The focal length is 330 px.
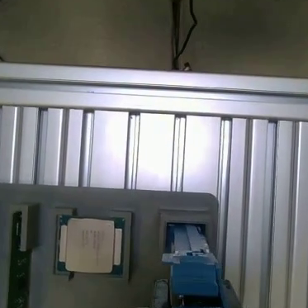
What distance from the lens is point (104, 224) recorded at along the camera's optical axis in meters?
0.25

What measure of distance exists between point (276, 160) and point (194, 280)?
188mm

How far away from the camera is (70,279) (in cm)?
26.4

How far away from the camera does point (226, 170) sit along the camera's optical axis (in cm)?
27.4

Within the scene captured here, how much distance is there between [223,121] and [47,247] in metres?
0.18

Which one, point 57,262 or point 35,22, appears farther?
point 35,22

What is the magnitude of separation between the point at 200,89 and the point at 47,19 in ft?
3.43

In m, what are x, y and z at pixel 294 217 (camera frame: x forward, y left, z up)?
(0.268, -0.119, -0.053)

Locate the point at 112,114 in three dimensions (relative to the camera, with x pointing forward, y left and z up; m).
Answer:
(0.281, 0.035, 0.033)

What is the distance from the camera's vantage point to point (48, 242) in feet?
0.88

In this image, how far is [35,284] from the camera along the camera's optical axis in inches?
10.43

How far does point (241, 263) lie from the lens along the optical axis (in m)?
0.27

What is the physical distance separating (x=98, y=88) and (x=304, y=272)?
0.769ft

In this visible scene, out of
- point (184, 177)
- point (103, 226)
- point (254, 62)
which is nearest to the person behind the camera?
point (103, 226)

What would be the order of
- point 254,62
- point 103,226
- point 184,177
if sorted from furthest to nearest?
1. point 254,62
2. point 184,177
3. point 103,226

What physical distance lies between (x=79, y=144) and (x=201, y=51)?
3.046ft

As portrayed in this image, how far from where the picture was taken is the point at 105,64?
1.13 metres

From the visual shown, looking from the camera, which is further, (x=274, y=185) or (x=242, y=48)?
(x=242, y=48)

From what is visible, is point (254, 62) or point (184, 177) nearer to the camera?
point (184, 177)

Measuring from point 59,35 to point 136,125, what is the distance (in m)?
1.00

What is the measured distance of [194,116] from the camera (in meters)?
0.28

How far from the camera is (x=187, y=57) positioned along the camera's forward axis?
3.655 feet

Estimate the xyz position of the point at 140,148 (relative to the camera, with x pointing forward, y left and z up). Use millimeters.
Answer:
(278, 12, 5)
